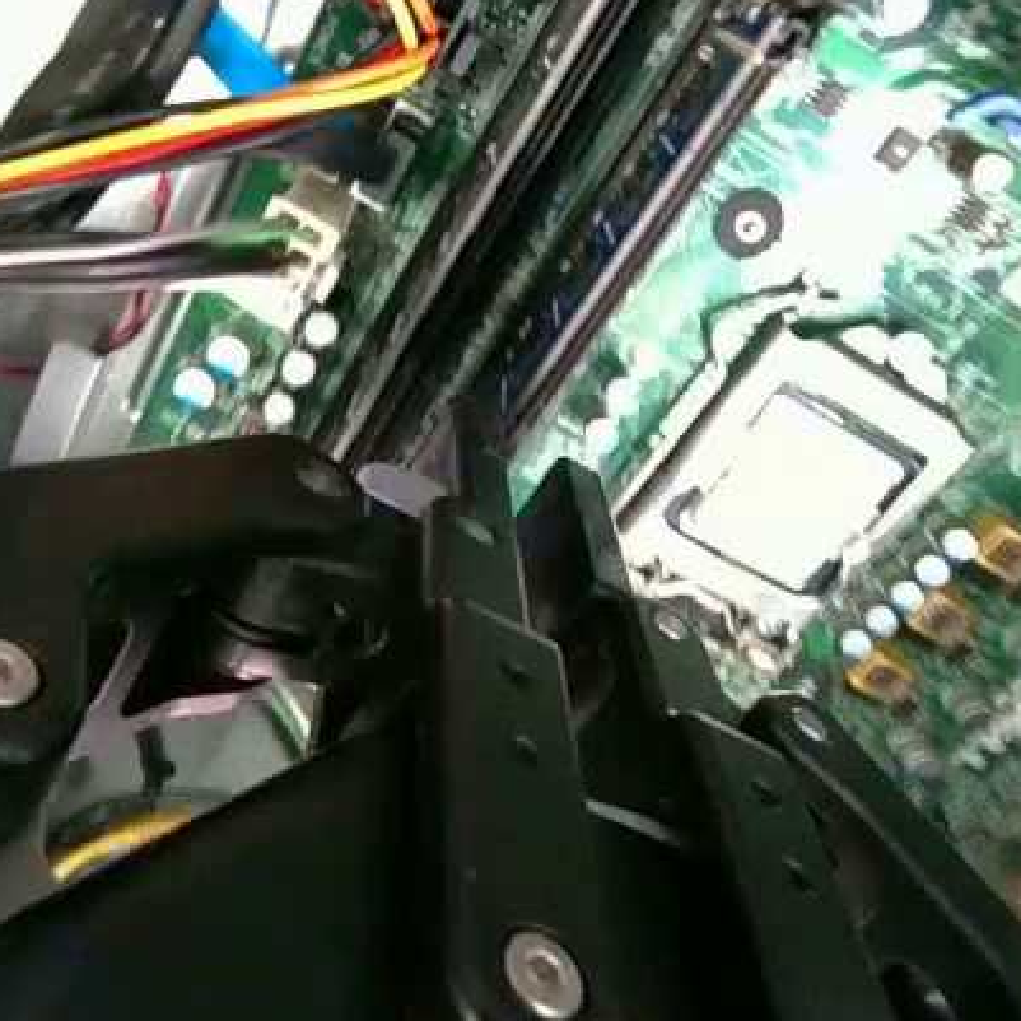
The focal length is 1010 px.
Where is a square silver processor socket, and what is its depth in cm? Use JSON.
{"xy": [810, 454], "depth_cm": 19.2}
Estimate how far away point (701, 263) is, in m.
0.18
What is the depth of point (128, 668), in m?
0.10
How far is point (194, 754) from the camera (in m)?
0.27
